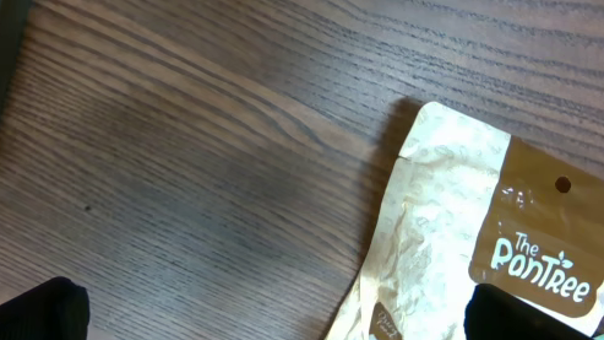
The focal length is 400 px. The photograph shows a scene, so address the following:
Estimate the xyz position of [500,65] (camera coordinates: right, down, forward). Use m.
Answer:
(0.096, -0.051, 0.198)

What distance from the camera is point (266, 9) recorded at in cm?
18.7

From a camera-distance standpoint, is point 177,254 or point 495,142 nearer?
point 495,142

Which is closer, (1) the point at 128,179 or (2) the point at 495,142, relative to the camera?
(2) the point at 495,142

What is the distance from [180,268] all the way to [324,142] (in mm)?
103

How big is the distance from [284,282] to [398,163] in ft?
0.300

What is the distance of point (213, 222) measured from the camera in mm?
210

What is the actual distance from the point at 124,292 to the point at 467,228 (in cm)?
18.1

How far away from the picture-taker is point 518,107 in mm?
203

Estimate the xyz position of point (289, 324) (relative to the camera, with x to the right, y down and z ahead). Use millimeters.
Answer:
(-7, 86, 225)

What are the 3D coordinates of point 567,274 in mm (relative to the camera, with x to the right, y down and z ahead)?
(119, 47, 187)

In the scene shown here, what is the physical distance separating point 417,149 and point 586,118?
9.5 cm

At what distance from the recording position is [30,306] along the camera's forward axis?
74 millimetres

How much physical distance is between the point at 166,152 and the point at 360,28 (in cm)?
11.4

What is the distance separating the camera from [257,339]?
226 mm

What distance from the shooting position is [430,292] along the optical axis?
0.593ft

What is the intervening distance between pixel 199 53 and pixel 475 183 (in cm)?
14.1

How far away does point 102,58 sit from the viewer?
7.40 inches

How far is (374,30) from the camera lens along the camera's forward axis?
0.191 m

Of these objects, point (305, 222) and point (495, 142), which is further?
point (305, 222)

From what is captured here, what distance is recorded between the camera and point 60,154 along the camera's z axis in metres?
0.198
